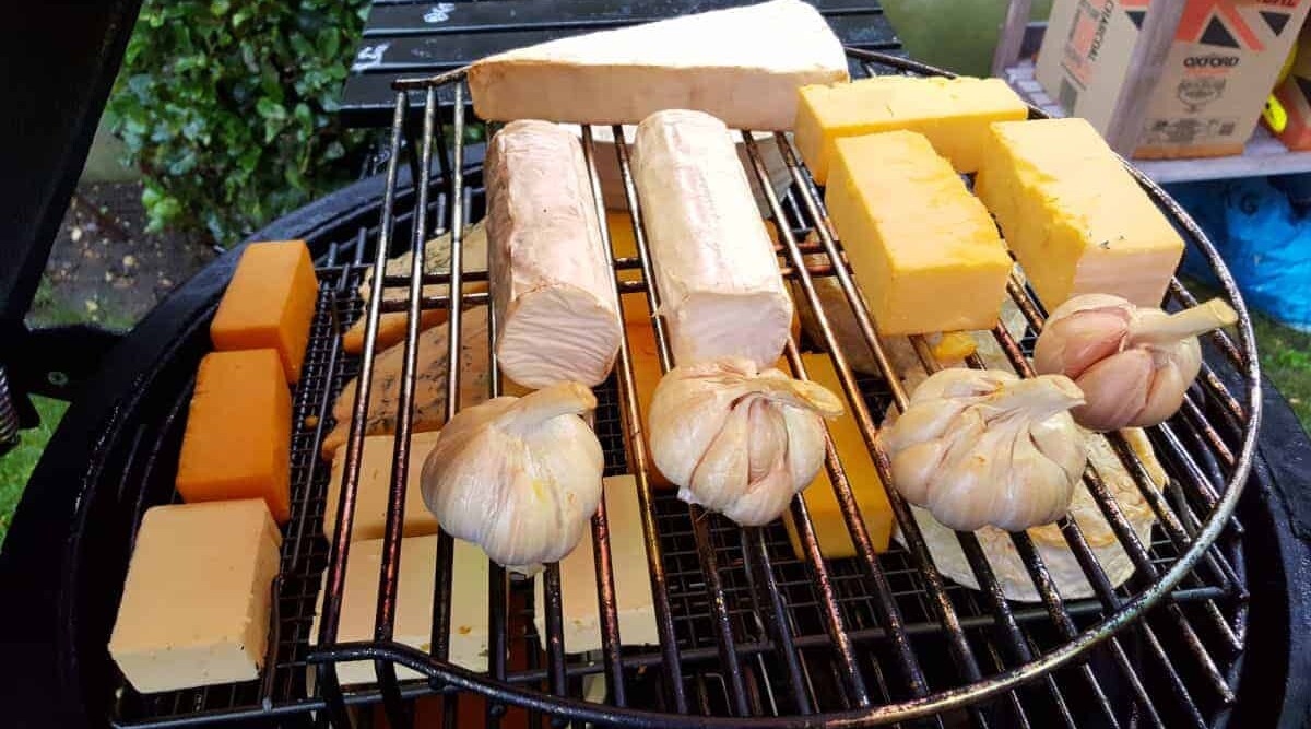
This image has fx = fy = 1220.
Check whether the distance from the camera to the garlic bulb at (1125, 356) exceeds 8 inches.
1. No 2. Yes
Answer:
2
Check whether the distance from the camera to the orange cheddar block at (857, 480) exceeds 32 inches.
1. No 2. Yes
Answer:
1
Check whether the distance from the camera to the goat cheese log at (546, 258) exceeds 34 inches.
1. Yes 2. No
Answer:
2
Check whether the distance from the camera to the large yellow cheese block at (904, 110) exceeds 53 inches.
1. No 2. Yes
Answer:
1
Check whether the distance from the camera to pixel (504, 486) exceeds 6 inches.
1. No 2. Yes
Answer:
2
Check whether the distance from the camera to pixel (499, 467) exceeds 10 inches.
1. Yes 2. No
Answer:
1
